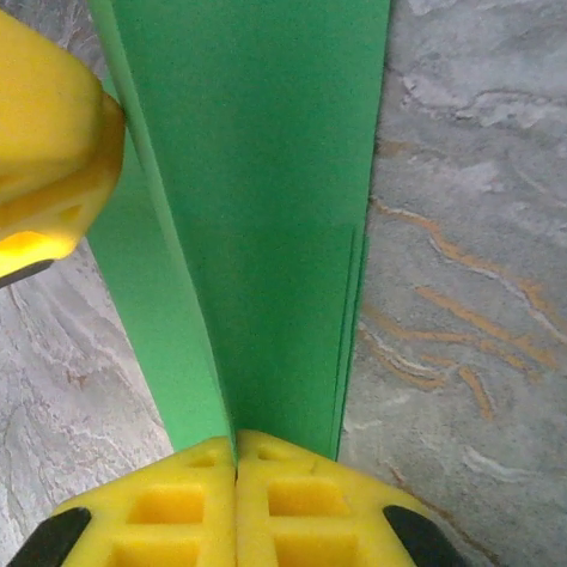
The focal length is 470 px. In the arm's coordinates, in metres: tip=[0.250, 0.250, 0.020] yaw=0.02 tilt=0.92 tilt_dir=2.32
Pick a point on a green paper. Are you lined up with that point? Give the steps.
Green paper: pixel (248, 93)
Where the gripper would land, going straight down: (259, 452)
Offset right in the picture ≈ 0.013 m, after correcting for the viewing angle (in raw pixels, the point is left of the landing spot)
Offset up in the picture ≈ 0.070 m
Picture right, in the arm's axes = (cos(yaw), sin(yaw)) = (cos(0.02), sin(0.02)) = (1.000, 0.020)
Picture up, in the arm's axes = (-sin(yaw), cos(yaw)) = (-0.020, 1.000)
Move = offset right × picture right + offset up × picture up = 0.013 × (1.000, 0.020) + 0.070 × (-0.020, 1.000) = (0.012, 0.070) m
Target = tip + move = (0.250, 0.250) + (0.012, 0.070) = (0.262, 0.320) m
Distance to move = √(0.012² + 0.070²) = 0.071 m
Lined up (within 0.02 m)? 0.071 ≥ 0.02, so no
